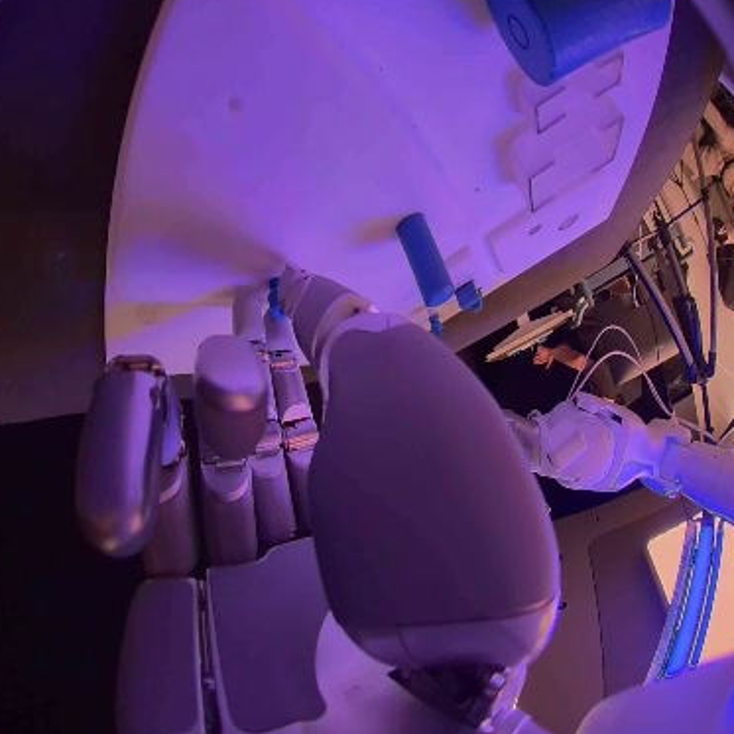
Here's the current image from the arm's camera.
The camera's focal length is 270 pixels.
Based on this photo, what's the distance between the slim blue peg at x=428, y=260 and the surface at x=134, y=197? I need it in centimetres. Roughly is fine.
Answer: 12 centimeters
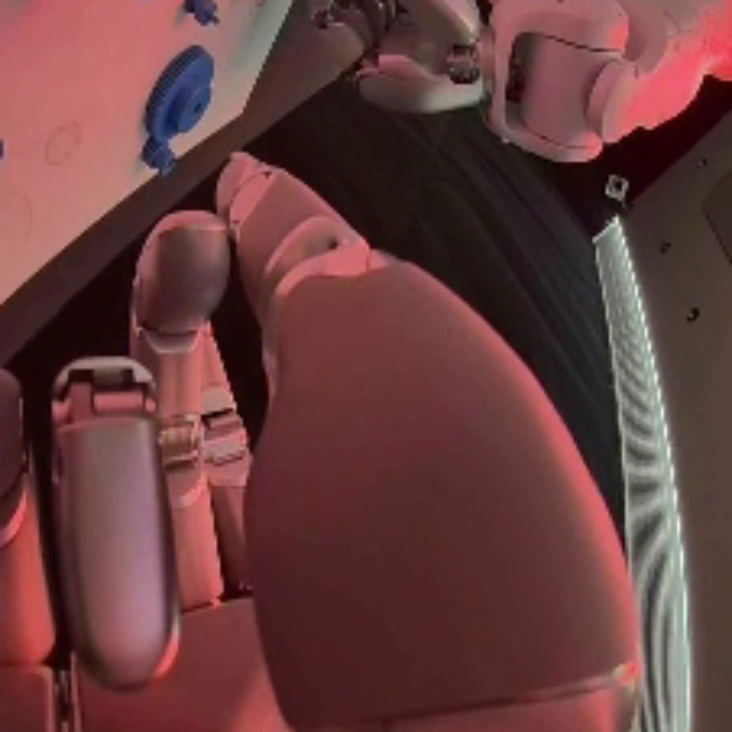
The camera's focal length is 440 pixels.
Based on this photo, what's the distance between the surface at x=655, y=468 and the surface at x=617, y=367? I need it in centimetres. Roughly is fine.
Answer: 63 centimeters
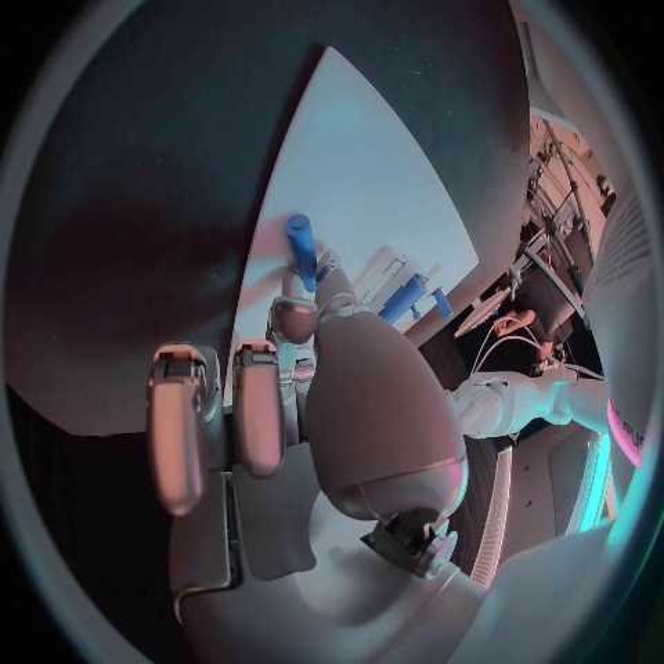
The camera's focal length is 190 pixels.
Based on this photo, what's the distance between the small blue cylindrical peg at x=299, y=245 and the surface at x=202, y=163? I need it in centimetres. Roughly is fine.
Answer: 6 centimeters
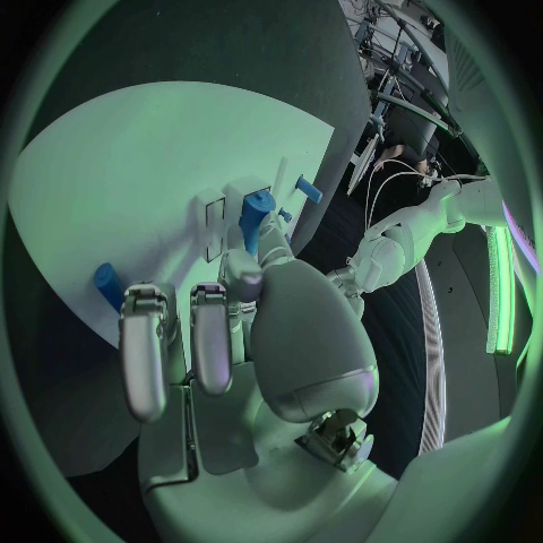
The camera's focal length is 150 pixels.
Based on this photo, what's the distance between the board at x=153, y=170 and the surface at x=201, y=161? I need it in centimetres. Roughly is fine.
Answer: 3 centimeters
